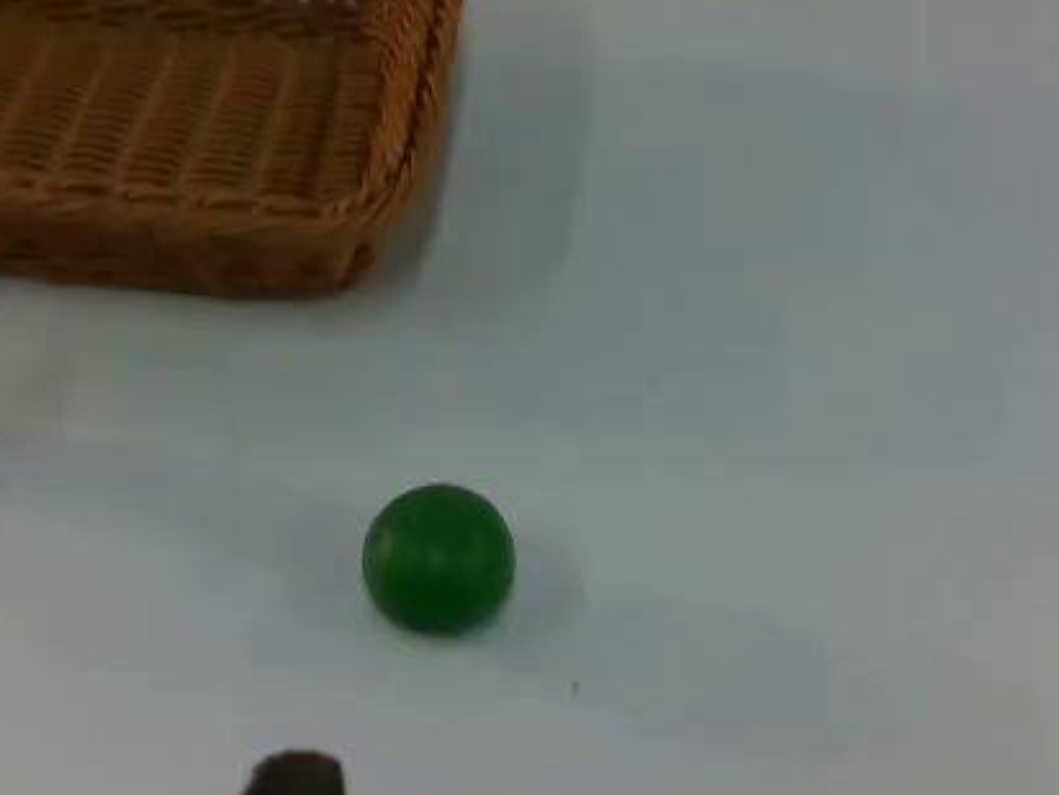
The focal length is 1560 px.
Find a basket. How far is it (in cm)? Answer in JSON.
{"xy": [60, 70], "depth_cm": 62.6}
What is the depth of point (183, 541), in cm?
48.6
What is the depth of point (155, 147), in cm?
59.3
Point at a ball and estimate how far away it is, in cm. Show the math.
Location: (440, 557)
Endpoints: (363, 560), (515, 560)
Apparent span = 515 - 363 = 152 px
True span ≈ 4.3 cm
Depth = focal length · true span / apparent span = 1560 · 4.3 / 152 = 44.1 cm
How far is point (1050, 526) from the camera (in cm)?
48.1
